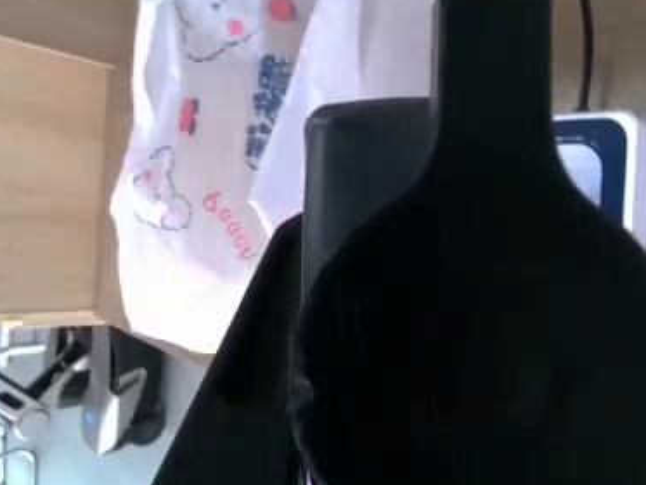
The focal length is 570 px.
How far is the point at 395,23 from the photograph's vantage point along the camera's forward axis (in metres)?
0.324

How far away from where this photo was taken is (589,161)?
239 mm

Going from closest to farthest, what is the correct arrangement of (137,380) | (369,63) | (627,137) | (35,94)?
(627,137) → (369,63) → (35,94) → (137,380)

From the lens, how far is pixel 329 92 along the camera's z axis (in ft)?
0.947

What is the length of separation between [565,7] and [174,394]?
1.763m

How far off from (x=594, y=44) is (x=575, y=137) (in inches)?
3.76

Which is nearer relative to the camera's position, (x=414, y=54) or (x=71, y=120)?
(x=414, y=54)

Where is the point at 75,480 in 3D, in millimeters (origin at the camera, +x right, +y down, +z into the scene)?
(-1033, 998, 2373)

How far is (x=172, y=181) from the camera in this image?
1.489 feet

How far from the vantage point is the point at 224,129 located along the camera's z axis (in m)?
0.470

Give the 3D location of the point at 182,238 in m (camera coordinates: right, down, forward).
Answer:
(-0.109, -0.003, 0.449)

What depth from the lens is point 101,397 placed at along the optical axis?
5.790 ft

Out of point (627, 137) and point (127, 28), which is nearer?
point (627, 137)

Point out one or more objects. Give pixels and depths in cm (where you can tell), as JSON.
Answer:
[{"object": "dark box", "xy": [364, 168]}, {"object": "bag", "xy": [217, 108], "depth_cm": 46.4}]

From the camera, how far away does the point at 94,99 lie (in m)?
0.727

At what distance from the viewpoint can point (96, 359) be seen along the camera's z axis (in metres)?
1.806

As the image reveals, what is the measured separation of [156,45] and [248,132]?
0.307ft
